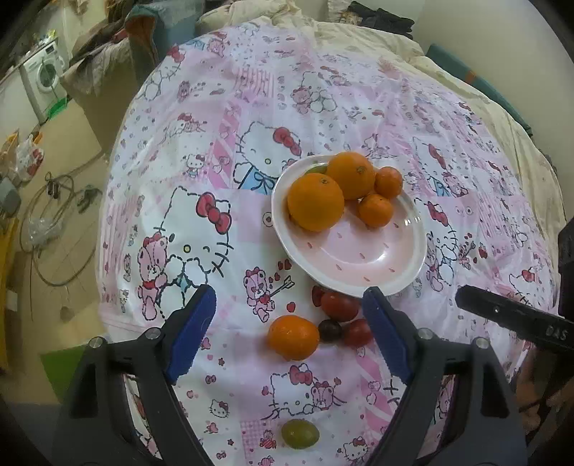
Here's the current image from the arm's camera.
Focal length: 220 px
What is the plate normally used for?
It is normally used for holding or serving food.
How far is the point near (179, 179) to the dark grape near (330, 330)?
Close to 0.221 meters.
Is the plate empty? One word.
No
If I'm looking through this camera, how far away is the pink plate near (376, 258)?
I'd estimate 0.246 meters.
Point (434, 120) and the point near (179, 179): which of them is farther from the lens?
Point (434, 120) is deeper.
Of the loose mandarin near (293, 336) and the dark grape near (330, 330), which sits deeper in the scene?
I'd go with the dark grape.
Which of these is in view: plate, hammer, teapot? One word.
Plate
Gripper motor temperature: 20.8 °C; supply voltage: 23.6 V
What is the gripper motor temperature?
The gripper motor temperature is 20.8 °C.
